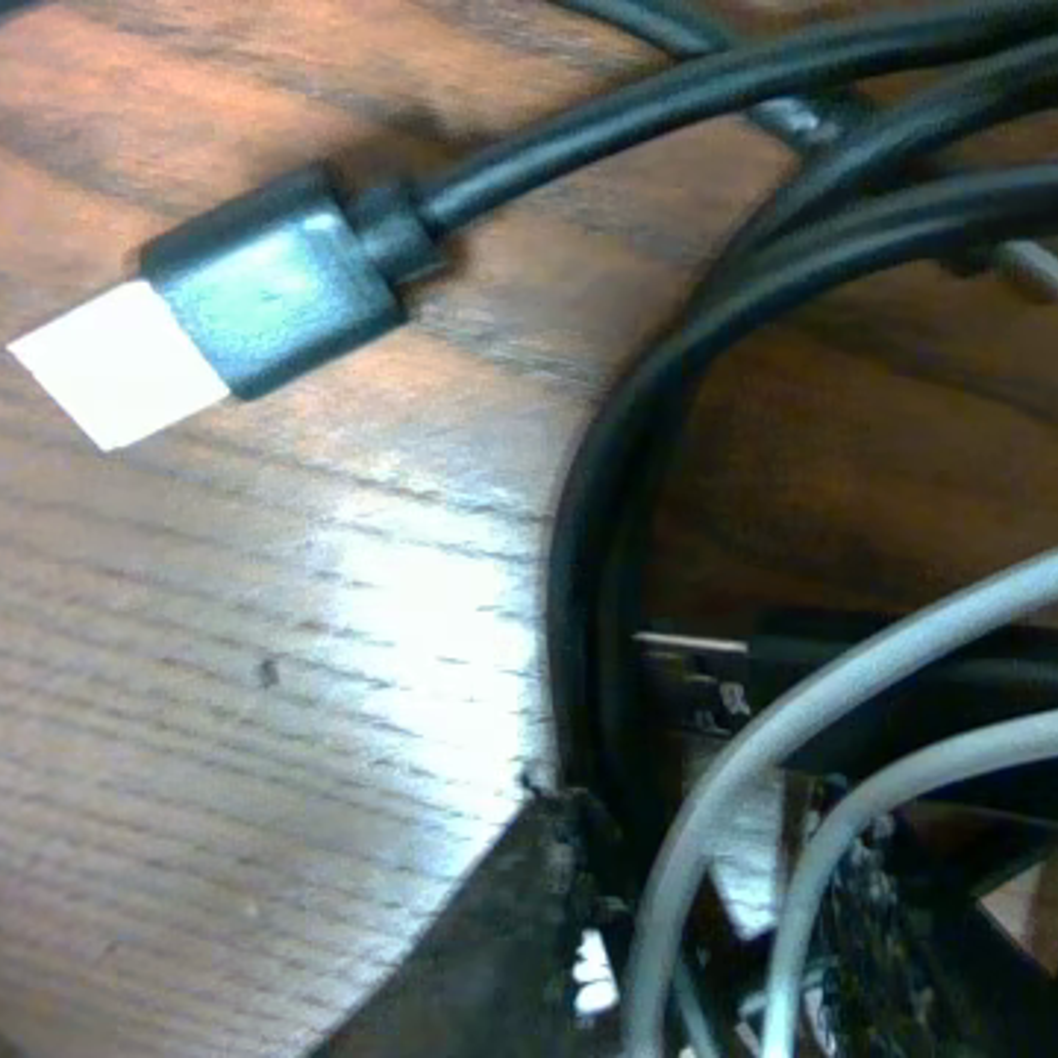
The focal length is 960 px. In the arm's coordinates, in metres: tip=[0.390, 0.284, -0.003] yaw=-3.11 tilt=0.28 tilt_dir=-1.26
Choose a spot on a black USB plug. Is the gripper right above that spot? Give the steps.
Black USB plug: pixel (260, 295)
Going straight down, the gripper lands at: (671, 874)
Error right in the image ≈ -0.037 m
Error up in the image ≈ 0.056 m
Image right, in the arm's axes = (cos(yaw), sin(yaw)) = (cos(-3.11), sin(-3.11)) = (-1.000, -0.032)
Image up, in the arm's axes = (-sin(yaw), cos(yaw)) = (0.032, -1.000)
Move = error right × image right + error up × image up = -0.037 × (-1.000, -0.032) + 0.056 × (0.032, -1.000) = (0.039, -0.055) m
Target = tip + move = (0.390, 0.284) + (0.039, -0.055) = (0.429, 0.229) m
Length of the move = √(0.039² + (-0.055)²) = 0.067 m
Lined up (within 0.02 m)? 0.067 ≥ 0.02, so no
